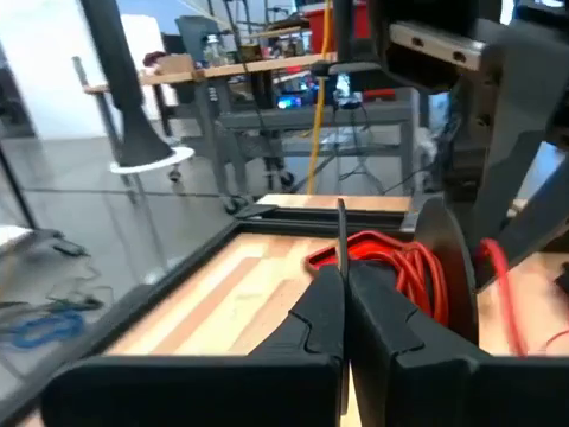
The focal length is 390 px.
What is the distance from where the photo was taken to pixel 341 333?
66mm

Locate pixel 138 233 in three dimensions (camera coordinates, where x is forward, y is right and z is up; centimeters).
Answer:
(268.1, -100.0, -13.5)

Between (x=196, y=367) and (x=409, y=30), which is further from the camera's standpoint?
(x=409, y=30)

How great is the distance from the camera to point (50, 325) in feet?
5.88

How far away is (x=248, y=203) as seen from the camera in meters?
2.76

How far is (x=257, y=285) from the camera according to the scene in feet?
1.71

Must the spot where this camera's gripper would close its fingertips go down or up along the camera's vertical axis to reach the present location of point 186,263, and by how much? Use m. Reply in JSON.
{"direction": "down", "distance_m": 0.055}

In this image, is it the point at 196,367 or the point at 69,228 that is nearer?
the point at 196,367

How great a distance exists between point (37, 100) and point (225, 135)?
3525 mm

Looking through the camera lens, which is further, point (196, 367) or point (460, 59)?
point (460, 59)

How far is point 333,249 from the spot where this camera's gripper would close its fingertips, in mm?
382

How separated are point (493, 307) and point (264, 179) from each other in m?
2.83

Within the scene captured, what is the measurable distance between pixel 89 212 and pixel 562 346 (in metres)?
3.42

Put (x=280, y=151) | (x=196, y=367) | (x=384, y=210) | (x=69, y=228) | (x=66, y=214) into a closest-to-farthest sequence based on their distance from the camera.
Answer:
1. (x=196, y=367)
2. (x=384, y=210)
3. (x=280, y=151)
4. (x=69, y=228)
5. (x=66, y=214)

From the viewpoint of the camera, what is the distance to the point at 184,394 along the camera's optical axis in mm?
35

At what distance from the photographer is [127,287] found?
2012 mm

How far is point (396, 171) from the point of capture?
229.2 cm

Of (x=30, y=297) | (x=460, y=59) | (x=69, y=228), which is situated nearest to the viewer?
(x=460, y=59)

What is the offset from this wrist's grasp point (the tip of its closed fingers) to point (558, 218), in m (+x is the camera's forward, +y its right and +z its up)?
(0.001, 0.067, 0.019)

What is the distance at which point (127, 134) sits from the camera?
1768 millimetres

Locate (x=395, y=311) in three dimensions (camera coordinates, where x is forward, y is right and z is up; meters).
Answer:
(0.073, 0.022, -0.019)

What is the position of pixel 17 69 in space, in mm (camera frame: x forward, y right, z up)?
(4657, -3143, 1698)

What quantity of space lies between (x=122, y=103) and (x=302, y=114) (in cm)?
100.8

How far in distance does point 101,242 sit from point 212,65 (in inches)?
54.15

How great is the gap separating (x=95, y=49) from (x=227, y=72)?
0.81 metres

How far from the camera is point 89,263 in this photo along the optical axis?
2.33 meters

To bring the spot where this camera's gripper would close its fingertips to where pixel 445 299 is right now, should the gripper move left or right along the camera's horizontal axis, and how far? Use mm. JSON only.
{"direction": "right", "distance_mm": 32}
